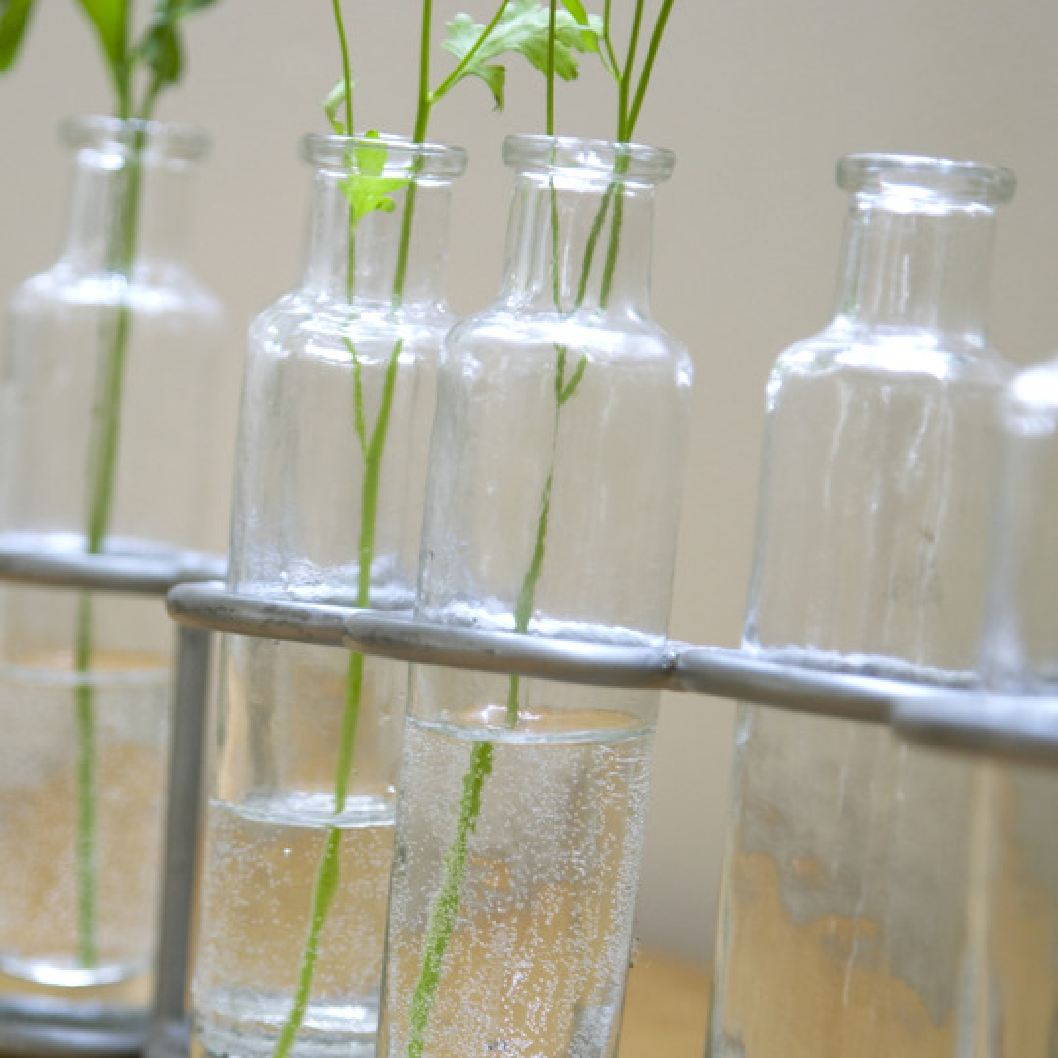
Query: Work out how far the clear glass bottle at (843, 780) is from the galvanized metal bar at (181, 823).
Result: The estimated distance from the galvanized metal bar at (181, 823) to the clear glass bottle at (843, 780) is 13.0 cm.
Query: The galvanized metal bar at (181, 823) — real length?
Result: Judging from the image, the galvanized metal bar at (181, 823) is about 5.9 cm long.
